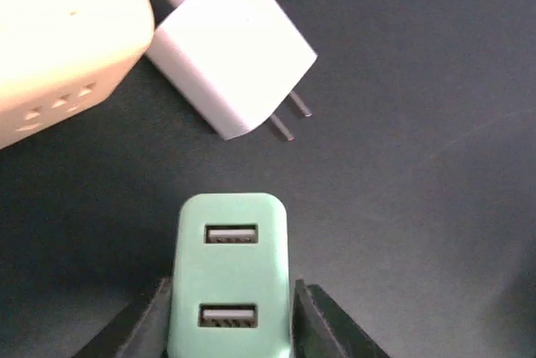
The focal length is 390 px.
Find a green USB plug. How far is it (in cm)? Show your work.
Pixel: (229, 331)
Opposite edges: (173, 287), (289, 287)
Span in pixels = 289 - 173 = 116 px
Actual span ≈ 2.6 cm
Distance = focal length * actual span / span in pixels = 390 * 2.6 / 116 = 8.7 cm
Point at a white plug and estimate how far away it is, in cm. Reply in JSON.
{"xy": [227, 47], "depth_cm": 11.7}
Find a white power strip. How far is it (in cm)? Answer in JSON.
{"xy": [32, 17], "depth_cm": 6.5}
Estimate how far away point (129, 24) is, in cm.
7.5
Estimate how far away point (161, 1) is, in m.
0.138
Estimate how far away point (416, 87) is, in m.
0.201
